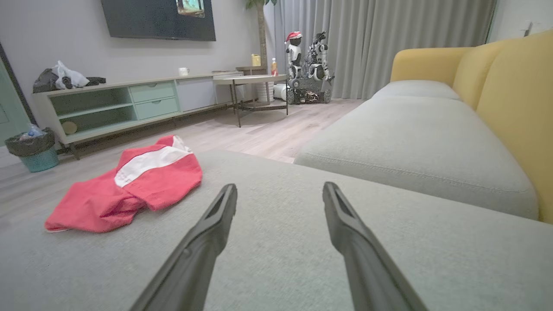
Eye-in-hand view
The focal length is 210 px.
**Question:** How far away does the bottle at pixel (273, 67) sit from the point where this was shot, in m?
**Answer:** 2.237m from the camera.

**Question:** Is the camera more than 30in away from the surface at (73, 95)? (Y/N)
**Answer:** Y

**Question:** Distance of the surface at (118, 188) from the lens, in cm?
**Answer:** The camera is 33.0cm from the surface at (118, 188).

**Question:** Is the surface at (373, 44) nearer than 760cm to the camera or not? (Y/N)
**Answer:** Y

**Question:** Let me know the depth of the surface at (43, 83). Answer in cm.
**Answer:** 145.5cm, roughly.

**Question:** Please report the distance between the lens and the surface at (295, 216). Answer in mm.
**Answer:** I'd estimate 283mm.

